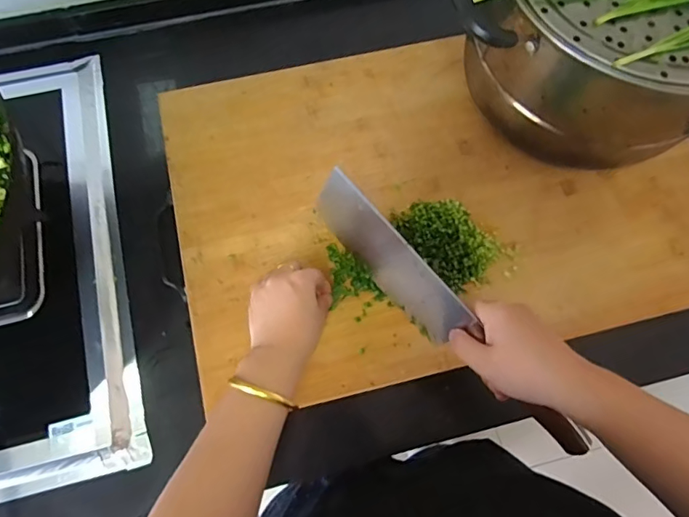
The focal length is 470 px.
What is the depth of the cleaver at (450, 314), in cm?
41.4
